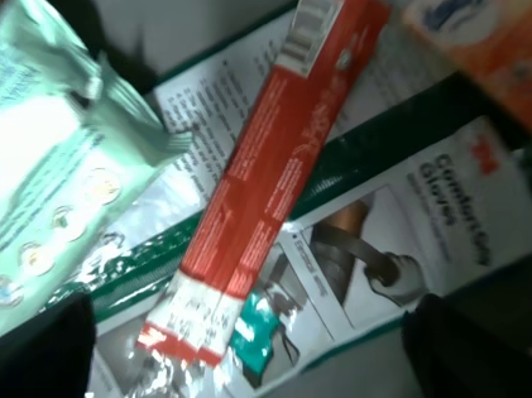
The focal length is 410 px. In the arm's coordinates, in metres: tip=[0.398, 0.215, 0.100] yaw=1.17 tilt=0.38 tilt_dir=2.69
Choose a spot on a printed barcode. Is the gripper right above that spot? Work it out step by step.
Printed barcode: pixel (317, 6)
Spot straight below the gripper: (242, 251)
Error right in the picture: about 0.026 m
Error up in the picture: about 0.088 m
Picture right, in the arm's axes = (cos(yaw), sin(yaw)) = (cos(1.17), sin(1.17)) = (0.390, 0.921)
Picture up, in the arm's axes = (-sin(yaw), cos(yaw)) = (-0.921, 0.390)
Move = error right * picture right + error up * picture up = 0.026 * (0.390, 0.921) + 0.088 * (-0.921, 0.390) = (-0.071, 0.058) m
New position = tip + move = (0.398, 0.215) + (-0.071, 0.058) = (0.327, 0.273) m
Length of the move = sqrt((-0.071)^2 + 0.058^2) = 0.092 m
Lined up (within 0.02 m)? 0.092 >= 0.02, so no
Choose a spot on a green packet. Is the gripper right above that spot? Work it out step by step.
Green packet: pixel (17, 168)
Spot straight below the gripper: (242, 251)
Error right in the picture: about -0.078 m
Error up in the picture: about 0.030 m
Picture right, in the arm's axes = (cos(yaw), sin(yaw)) = (cos(1.17), sin(1.17)) = (0.390, 0.921)
Picture up, in the arm's axes = (-sin(yaw), cos(yaw)) = (-0.921, 0.390)
Move = error right * picture right + error up * picture up = -0.078 * (0.390, 0.921) + 0.030 * (-0.921, 0.390) = (-0.058, -0.060) m
New position = tip + move = (0.398, 0.215) + (-0.058, -0.060) = (0.340, 0.155) m
Length of the move = sqrt((-0.058)^2 + (-0.060)^2) = 0.083 m
Lined up (within 0.02 m)? 0.083 >= 0.02, so no
